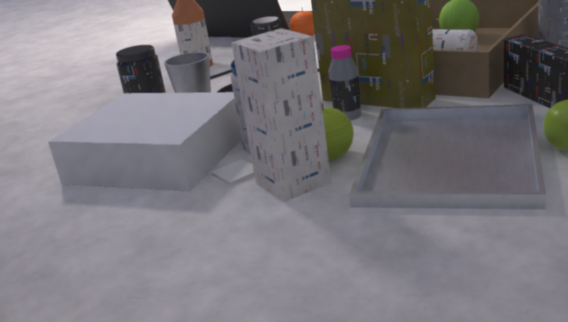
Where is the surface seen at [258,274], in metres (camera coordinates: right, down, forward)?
(-0.027, 0.118, 0.698)

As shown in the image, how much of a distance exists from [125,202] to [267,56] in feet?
0.96

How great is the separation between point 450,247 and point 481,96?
0.44 meters

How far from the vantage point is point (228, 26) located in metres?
1.64

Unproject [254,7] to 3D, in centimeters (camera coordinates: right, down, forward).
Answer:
(-6.8, -35.6, 155.2)

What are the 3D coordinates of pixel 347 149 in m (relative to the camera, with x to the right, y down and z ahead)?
(0.088, -0.015, 0.916)

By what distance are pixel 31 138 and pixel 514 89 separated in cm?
82.4

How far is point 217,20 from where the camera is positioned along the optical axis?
5.400ft

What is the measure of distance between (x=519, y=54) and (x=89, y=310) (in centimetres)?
72.7

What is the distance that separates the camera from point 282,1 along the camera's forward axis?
2000 mm

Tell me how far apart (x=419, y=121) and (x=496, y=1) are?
51.7 cm

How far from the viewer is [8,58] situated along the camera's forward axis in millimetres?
1813

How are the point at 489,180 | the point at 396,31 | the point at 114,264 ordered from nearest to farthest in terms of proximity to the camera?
the point at 114,264 < the point at 489,180 < the point at 396,31

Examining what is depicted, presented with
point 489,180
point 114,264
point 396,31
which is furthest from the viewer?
point 396,31

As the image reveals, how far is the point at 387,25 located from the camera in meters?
1.02

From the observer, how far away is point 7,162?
1.09 meters

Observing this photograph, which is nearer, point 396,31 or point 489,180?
point 489,180

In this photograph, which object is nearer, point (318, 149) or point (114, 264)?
point (114, 264)

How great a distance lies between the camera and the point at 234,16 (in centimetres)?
160.7

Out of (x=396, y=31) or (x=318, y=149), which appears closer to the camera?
(x=318, y=149)

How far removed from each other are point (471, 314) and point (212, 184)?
0.43 metres

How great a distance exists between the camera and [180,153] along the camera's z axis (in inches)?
34.55

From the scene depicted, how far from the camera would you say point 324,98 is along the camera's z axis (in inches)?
45.15
